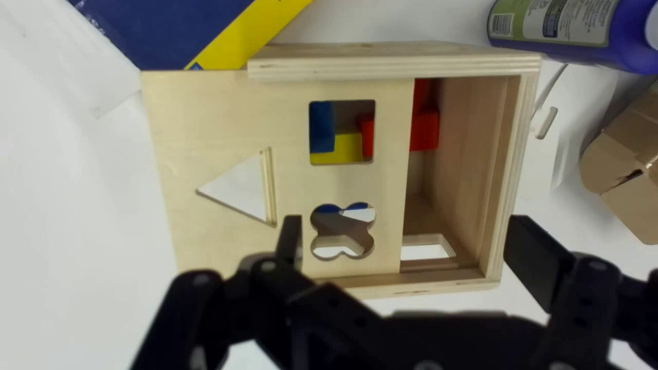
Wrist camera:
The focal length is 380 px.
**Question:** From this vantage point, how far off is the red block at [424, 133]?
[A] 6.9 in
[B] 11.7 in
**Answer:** B

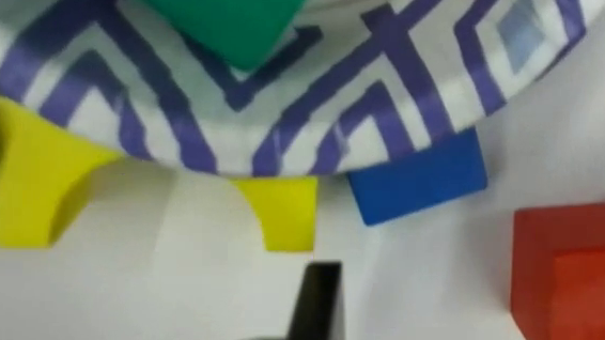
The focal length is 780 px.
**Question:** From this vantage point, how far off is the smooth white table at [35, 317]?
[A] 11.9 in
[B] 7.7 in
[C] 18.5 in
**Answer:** B

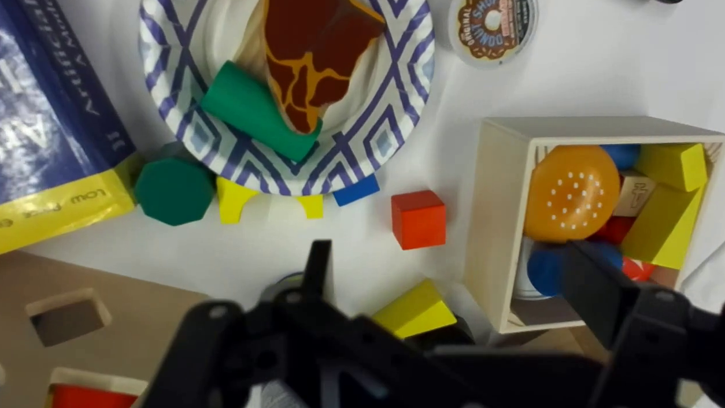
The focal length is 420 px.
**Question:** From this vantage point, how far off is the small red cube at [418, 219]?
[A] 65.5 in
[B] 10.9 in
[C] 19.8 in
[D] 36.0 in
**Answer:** B

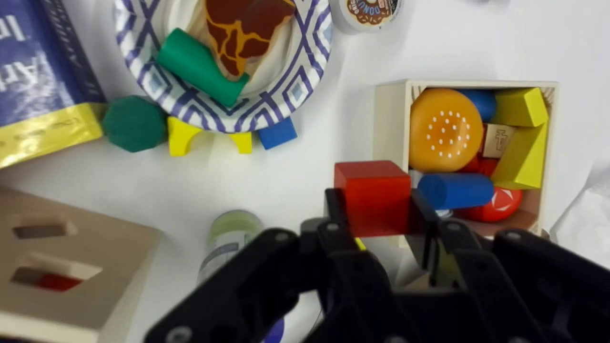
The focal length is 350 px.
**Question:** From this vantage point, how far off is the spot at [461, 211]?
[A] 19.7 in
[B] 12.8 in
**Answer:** B

